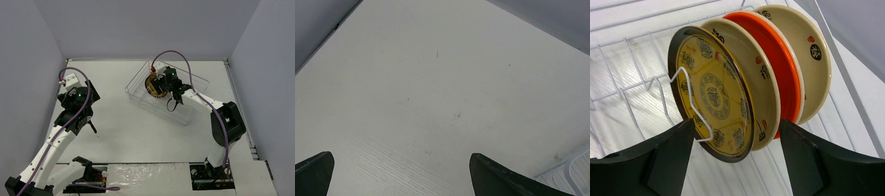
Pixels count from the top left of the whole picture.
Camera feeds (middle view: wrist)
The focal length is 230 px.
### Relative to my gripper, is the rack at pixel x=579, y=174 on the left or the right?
Right, I think.

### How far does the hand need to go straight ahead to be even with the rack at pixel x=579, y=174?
That'd be 11.8 centimeters.

